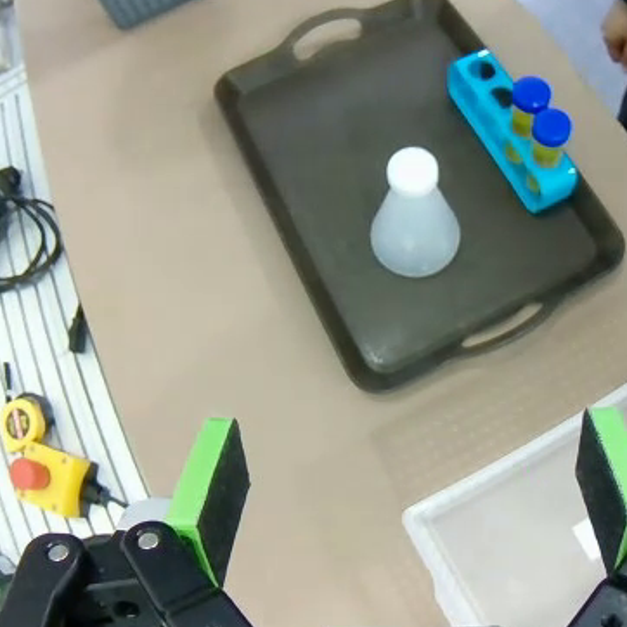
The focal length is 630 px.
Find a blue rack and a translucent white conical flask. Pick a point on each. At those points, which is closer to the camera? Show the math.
Blue rack: pixel (480, 89), depth ≈ 60.3 cm
Translucent white conical flask: pixel (414, 227), depth ≈ 52.4 cm
Compare the depths: 52.4 < 60.3
Closer to the camera: translucent white conical flask
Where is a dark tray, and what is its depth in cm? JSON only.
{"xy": [319, 120], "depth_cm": 66.1}
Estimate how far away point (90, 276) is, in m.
0.609
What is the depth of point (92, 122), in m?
0.682
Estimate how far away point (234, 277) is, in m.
0.602
